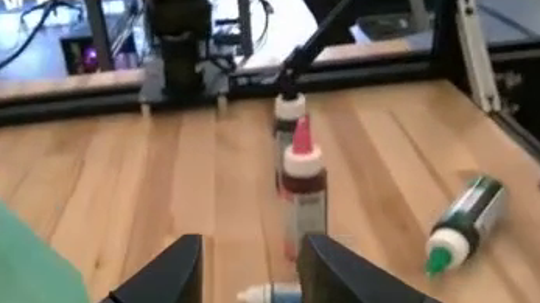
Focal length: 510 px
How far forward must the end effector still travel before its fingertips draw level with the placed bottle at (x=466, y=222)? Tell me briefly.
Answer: 24.4 centimetres from the fingertips.
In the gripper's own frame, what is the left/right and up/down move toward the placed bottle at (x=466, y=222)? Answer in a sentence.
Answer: It's 18.2 centimetres to the right and 11.0 centimetres down.
